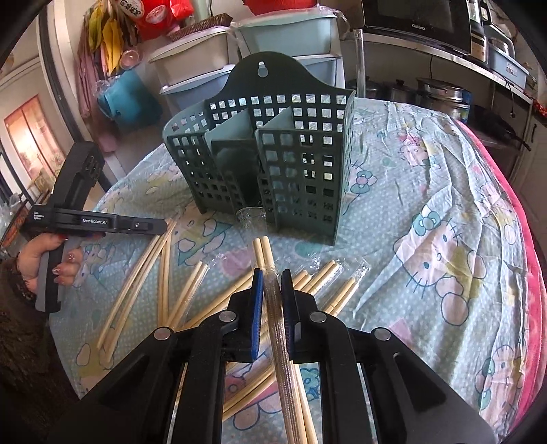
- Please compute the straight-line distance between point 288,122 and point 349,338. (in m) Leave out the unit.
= 0.177
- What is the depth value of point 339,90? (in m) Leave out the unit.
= 0.149
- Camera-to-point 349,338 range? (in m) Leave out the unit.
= 0.063
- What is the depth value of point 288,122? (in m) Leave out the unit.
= 0.178
